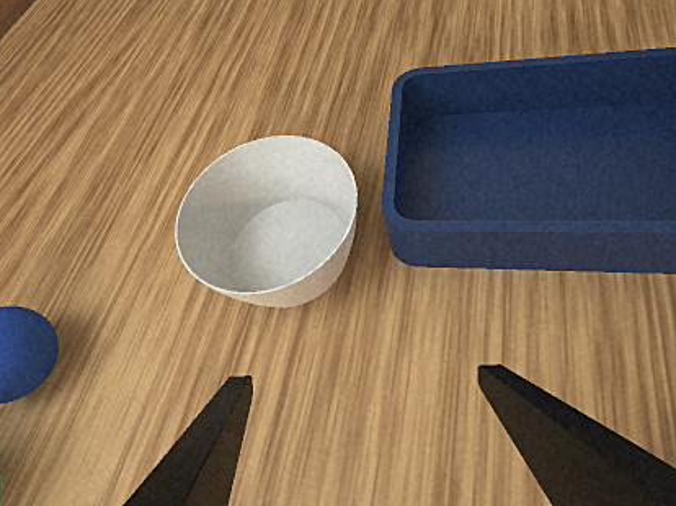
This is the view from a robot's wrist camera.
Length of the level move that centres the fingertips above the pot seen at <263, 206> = 140 mm
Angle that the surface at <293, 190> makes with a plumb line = 19°
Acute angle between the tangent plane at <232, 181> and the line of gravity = 14°
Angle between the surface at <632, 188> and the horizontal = 0°
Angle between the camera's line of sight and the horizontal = 59°
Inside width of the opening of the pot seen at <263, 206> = 107 mm
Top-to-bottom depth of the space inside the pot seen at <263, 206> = 51 mm
